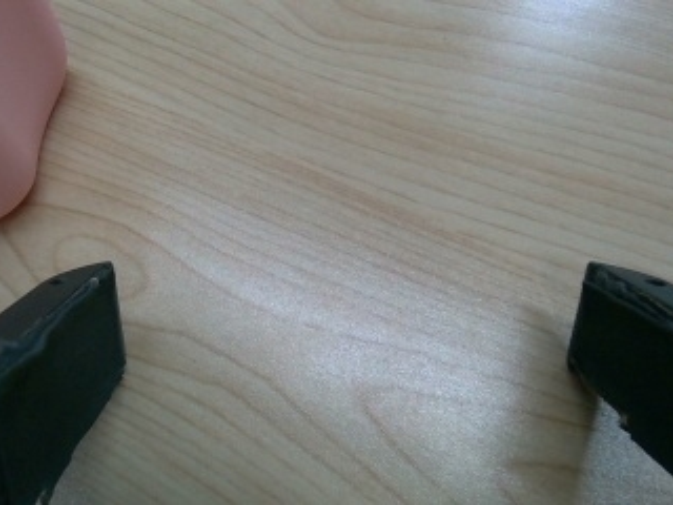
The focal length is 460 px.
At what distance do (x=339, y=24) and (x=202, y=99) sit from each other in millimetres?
51

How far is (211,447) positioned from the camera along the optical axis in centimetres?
8.7

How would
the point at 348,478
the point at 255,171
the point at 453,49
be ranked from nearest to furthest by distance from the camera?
the point at 348,478, the point at 255,171, the point at 453,49

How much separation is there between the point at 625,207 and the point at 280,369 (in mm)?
93

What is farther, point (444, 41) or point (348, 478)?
point (444, 41)

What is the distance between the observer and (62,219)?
107 millimetres

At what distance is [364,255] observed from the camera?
0.353 feet

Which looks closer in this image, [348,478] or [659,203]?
[348,478]

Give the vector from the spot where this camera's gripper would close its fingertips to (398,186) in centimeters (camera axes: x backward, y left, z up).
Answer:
(-0.4, -1.5, 2.3)

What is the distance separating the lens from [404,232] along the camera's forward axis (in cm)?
11.1

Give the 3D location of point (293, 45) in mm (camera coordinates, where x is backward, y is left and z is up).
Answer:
(-138, 13, 63)

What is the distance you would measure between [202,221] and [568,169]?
0.094 m

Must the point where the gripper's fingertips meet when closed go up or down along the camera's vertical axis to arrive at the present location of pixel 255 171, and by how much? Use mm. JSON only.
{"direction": "up", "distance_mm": 27}

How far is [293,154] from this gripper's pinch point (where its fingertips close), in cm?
3.5

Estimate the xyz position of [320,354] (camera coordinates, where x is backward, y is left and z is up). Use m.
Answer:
(-0.097, 0.003, -0.022)

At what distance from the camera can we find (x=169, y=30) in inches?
5.46

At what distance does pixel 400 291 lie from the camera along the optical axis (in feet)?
0.342

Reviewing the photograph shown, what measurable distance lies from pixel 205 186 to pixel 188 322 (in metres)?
0.036

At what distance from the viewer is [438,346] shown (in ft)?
0.326

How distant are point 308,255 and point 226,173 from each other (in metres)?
0.031

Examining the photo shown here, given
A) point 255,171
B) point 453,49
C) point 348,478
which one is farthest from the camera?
point 453,49

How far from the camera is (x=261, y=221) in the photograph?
4.33 inches

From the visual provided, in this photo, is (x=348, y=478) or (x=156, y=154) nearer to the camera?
(x=348, y=478)

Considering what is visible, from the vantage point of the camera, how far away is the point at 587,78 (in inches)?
5.41

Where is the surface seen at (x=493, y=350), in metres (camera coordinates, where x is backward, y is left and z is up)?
(-0.100, -0.033, -0.021)

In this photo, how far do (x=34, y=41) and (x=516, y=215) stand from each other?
0.407 feet

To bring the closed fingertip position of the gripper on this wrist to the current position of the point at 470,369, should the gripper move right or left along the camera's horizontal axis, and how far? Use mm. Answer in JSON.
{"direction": "right", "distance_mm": 27}
